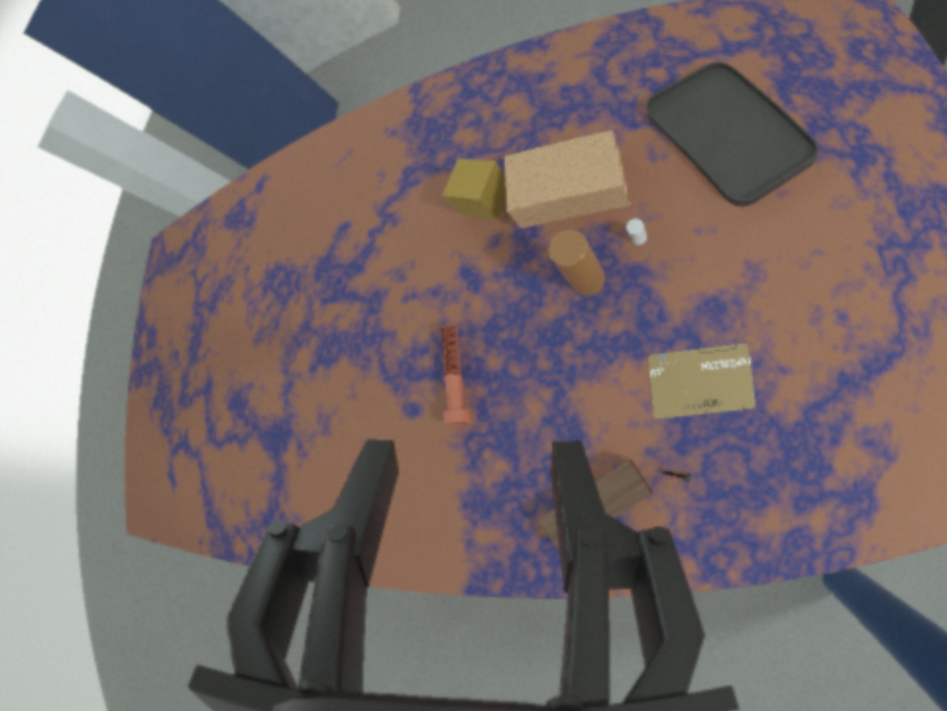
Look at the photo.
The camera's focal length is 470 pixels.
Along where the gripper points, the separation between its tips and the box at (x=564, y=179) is 33.3 centimeters.
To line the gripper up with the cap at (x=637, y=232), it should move 12.4 centimeters to the right and 0.6 centimeters up.
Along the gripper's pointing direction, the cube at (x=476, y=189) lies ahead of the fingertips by 35.9 centimeters.
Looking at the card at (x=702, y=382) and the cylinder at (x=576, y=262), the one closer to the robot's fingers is the cylinder.
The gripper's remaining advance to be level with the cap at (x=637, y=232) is 29.1 centimeters.
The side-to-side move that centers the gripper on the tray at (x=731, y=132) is 23.1 centimeters to the right.
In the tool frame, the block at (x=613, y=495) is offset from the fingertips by 9.4 centimeters to the right, 17.1 centimeters down and 16.1 centimeters forward.
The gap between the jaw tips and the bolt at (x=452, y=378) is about 30.3 centimeters.
